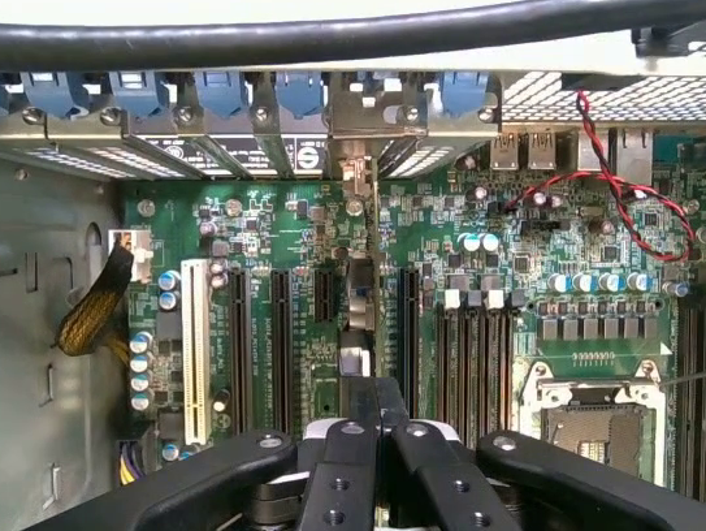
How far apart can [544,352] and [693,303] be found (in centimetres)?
7.9

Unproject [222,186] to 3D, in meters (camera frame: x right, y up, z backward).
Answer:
(-0.063, 0.038, -0.245)

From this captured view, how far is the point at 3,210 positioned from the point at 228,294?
0.11 m

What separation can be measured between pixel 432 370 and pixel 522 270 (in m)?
0.07

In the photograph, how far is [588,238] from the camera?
0.26m

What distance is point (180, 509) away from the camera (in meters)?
0.09

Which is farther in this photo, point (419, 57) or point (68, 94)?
point (68, 94)

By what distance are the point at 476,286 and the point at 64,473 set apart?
19.9 cm

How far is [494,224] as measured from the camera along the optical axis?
255mm

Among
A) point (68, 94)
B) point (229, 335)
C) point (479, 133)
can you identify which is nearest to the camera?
point (68, 94)

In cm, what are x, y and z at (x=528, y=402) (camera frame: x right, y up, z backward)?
(8.7, -6.8, -25.8)

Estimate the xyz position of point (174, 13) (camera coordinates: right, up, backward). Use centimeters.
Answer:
(-3.3, 4.7, -9.2)

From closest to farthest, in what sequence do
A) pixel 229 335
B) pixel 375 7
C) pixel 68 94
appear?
1. pixel 375 7
2. pixel 68 94
3. pixel 229 335

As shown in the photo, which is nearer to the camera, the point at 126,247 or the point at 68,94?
the point at 68,94

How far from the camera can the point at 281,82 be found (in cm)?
12.4

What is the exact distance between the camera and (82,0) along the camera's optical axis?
9.1 cm

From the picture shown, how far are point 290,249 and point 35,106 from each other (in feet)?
0.46

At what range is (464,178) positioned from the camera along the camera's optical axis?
0.25 meters

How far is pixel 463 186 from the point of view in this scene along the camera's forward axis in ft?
0.83

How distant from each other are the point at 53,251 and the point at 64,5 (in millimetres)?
125

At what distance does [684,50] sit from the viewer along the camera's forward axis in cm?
10.3

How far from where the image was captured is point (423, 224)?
0.829ft

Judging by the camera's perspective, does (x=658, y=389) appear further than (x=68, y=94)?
Yes
